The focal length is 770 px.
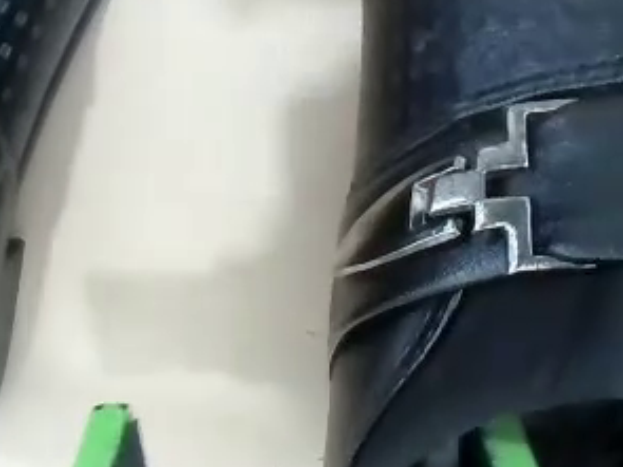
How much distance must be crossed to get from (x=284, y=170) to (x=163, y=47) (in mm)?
38

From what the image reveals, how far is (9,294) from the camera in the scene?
0.583 ft

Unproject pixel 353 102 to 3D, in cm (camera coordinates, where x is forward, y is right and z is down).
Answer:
(16.5, 0.9, -2.8)

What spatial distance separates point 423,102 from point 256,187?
0.070 meters

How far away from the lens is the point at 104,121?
6.68 inches

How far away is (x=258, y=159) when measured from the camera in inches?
6.73

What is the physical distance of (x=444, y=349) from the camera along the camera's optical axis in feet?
0.309

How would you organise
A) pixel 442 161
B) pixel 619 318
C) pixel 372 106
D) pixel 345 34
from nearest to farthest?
pixel 619 318 < pixel 442 161 < pixel 372 106 < pixel 345 34

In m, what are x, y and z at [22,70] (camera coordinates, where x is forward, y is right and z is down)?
(0.125, -0.050, -0.029)

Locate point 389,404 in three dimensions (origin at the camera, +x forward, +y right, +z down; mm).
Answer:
(99, 10, 22)

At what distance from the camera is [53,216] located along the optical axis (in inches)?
7.04

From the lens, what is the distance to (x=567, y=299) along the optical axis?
8.5cm

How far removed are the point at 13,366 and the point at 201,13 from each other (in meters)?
0.107

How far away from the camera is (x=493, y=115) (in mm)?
98

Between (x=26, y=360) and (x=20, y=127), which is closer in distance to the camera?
(x=20, y=127)

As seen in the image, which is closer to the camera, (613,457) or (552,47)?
(552,47)

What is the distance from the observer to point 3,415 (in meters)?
0.201

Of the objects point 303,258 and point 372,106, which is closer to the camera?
point 372,106

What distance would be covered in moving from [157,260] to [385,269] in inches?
3.52

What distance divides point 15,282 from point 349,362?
10.6cm

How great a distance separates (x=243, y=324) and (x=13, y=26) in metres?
0.094

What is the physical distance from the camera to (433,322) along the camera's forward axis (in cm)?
9.6

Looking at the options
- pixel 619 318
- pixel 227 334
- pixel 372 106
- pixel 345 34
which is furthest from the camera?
pixel 227 334
